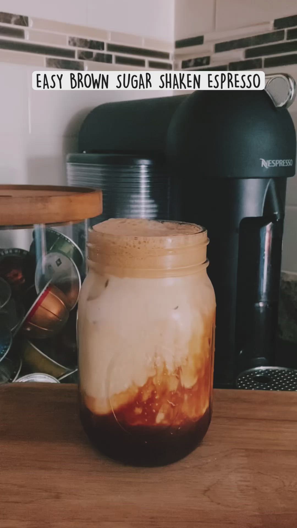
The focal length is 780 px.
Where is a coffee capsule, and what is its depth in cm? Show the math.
Position in the image: (59, 276)
Edge pixels: (41, 257), (77, 299)
Apparent span = sqrt((77 - 41)^2 + (299 - 257)^2) = 55 px
Physical span ≈ 4.4 cm
Distance = focal length * physical span / apparent span = 780 * 4.4 / 55 = 62.4 cm
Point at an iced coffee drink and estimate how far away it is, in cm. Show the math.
Position in the image: (146, 339)
Edge pixels: (146, 221), (146, 464)
Apparent span = 464 - 221 = 243 px
Physical span ≈ 14.8 cm
Distance = focal length * physical span / apparent span = 780 * 14.8 / 243 = 47.5 cm
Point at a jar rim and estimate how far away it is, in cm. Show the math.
Position in the image: (149, 235)
Edge pixels: (88, 230), (205, 230)
Apparent span = 205 - 88 = 117 px
Physical span ≈ 7.1 cm
Distance = focal length * physical span / apparent span = 780 * 7.1 / 117 = 47.3 cm
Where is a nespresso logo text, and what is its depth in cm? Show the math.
Position in the image: (276, 163)
Edge pixels: (261, 163), (292, 162)
Apparent span = sqrt((292 - 261)^2 + (163 - 162)^2) = 31 px
Physical span ≈ 2.5 cm
Distance = focal length * physical span / apparent span = 780 * 2.5 / 31 = 62.9 cm
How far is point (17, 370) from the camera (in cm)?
60.4
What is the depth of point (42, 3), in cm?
80.0
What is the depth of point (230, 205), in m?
0.620
